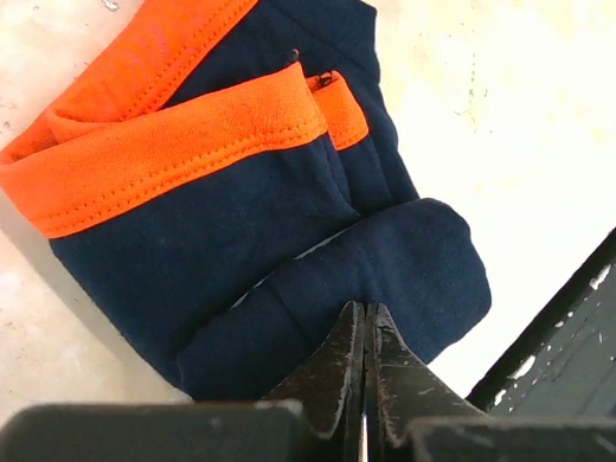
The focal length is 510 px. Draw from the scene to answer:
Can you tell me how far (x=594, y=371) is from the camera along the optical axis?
0.224m

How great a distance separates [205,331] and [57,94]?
74mm

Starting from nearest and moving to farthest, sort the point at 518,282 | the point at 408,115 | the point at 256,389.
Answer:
1. the point at 256,389
2. the point at 408,115
3. the point at 518,282

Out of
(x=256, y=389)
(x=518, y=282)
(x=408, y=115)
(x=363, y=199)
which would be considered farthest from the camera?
(x=518, y=282)

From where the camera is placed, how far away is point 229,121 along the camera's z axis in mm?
129

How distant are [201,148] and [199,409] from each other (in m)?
0.100

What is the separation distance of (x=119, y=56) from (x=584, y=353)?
0.721 ft

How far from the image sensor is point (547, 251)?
21.7cm

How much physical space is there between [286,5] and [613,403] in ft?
0.741

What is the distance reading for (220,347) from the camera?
0.432 feet

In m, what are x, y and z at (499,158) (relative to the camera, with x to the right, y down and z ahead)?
(0.080, -0.030, 0.207)

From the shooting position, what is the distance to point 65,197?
120 mm

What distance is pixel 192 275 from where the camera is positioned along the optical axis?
0.135 metres

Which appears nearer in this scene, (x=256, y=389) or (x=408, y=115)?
(x=256, y=389)

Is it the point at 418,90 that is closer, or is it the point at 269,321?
the point at 269,321

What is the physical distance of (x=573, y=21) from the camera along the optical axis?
229 millimetres

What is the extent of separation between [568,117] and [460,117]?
65 millimetres

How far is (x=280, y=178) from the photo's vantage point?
140 mm

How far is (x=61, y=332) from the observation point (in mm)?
141

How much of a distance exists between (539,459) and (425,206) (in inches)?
5.23

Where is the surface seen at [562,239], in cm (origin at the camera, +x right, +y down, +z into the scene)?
(11.6, 0.4, 22.1)

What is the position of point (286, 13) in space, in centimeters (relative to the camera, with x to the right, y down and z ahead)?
(-0.6, -6.1, 14.8)

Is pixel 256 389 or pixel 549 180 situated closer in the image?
pixel 256 389
